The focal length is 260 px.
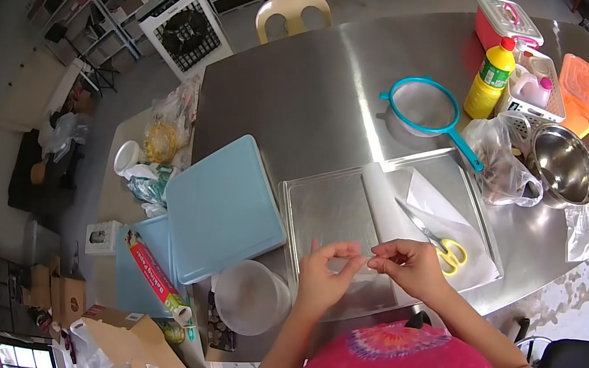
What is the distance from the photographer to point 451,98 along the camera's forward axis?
54.2 centimetres

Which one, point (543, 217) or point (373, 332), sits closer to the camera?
point (373, 332)

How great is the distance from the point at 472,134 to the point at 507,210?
0.212 m

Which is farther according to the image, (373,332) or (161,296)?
(161,296)

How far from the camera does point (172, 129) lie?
0.815 m

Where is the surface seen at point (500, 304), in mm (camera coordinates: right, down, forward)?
(422, 260, 385)

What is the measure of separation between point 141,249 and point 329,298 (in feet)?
1.961

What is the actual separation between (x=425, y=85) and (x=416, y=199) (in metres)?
0.301

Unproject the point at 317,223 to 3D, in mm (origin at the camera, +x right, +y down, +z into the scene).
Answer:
(50, 87, 579)

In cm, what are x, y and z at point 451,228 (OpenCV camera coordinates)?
(32.7, 9.4, 47.7)

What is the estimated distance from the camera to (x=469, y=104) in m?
0.545

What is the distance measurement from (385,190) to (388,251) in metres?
0.221

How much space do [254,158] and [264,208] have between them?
0.414 ft

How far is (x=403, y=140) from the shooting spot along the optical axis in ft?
2.125

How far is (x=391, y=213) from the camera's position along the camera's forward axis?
50.6 centimetres

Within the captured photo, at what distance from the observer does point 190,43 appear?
1.487 metres

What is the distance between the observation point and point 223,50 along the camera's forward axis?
1.569m

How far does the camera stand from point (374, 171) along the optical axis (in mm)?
555

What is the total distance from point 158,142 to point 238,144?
382 millimetres

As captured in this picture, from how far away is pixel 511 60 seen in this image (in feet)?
1.220
